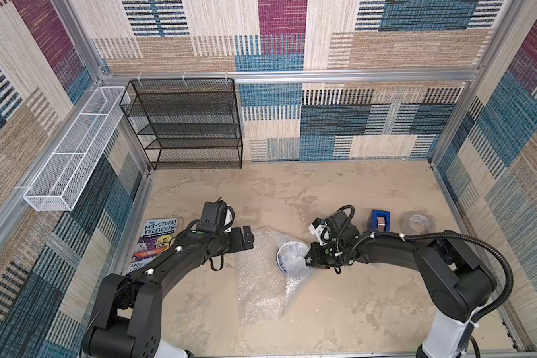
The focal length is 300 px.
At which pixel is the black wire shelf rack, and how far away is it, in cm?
(179, 123), 112.1 cm
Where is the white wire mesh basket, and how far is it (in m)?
(60, 183), 0.719 m
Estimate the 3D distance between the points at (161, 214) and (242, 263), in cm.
37.8
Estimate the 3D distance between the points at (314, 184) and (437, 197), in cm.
46.1
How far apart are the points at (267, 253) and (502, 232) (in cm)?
71.8
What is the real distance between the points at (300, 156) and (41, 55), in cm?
86.6
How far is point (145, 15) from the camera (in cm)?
82.3
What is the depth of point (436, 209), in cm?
110.0
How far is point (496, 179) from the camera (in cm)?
92.6
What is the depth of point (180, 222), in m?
1.024
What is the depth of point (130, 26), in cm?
84.2
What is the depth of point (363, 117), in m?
1.123
